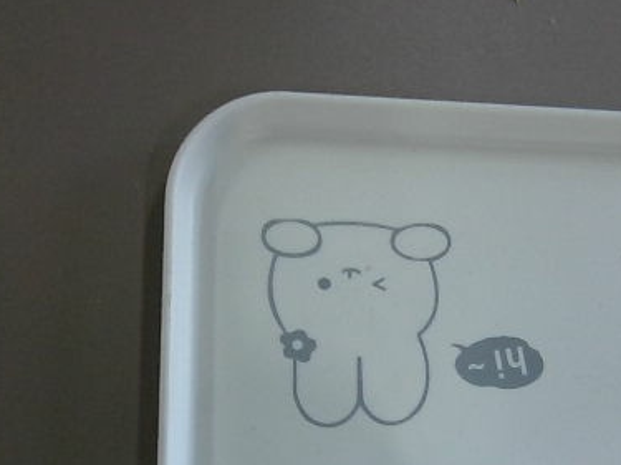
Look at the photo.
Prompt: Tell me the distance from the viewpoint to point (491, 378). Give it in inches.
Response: 9.3 inches

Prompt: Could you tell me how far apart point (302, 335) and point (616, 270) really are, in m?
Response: 0.107 metres

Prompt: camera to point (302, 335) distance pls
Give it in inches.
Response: 9.1 inches

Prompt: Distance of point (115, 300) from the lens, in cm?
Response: 22.7 centimetres

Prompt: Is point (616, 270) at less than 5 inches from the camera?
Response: No

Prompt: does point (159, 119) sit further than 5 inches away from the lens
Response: Yes

